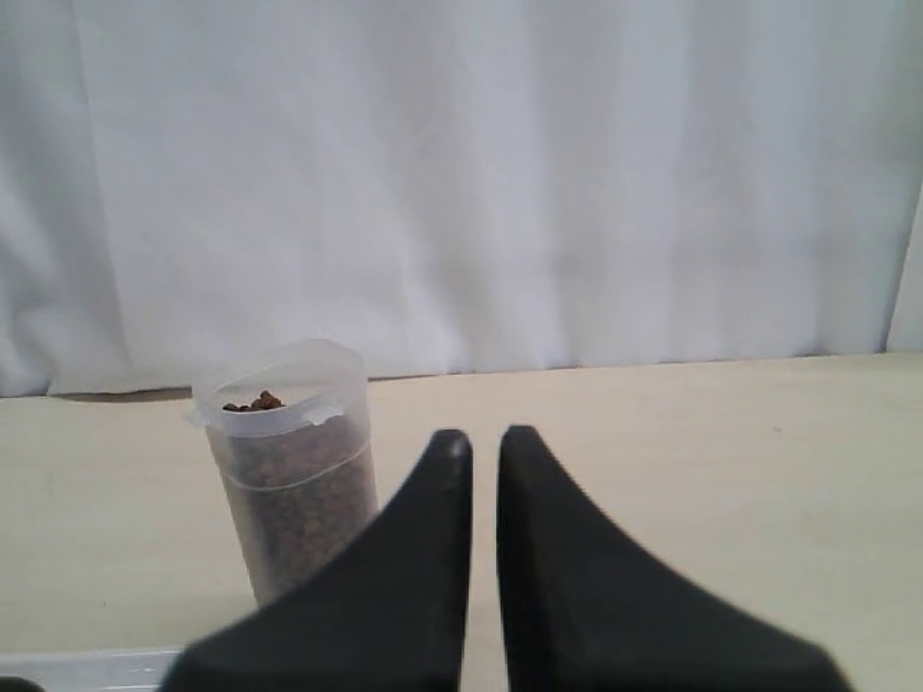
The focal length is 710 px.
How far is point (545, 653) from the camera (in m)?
0.07
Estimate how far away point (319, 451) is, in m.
0.35
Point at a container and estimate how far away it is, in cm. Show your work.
Location: (293, 462)
Edge pixels: (225, 491), (368, 444)
Size in pixels = sqrt((368 - 225)^2 + (491 - 444)^2) = 151 px
Real size: about 7.6 cm
Depth = focal length * real size / size in pixels = 710 * 7.6 / 151 = 35.7 cm
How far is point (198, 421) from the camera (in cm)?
36.3
